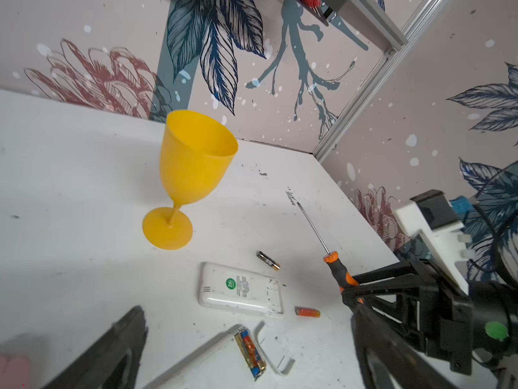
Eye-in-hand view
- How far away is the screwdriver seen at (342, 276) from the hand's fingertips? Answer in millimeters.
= 212
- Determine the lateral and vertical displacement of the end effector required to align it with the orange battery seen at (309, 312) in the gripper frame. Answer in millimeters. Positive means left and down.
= [-102, 229]
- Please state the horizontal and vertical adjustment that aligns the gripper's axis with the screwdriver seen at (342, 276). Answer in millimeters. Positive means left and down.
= [-118, 119]
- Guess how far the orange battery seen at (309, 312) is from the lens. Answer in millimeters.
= 344
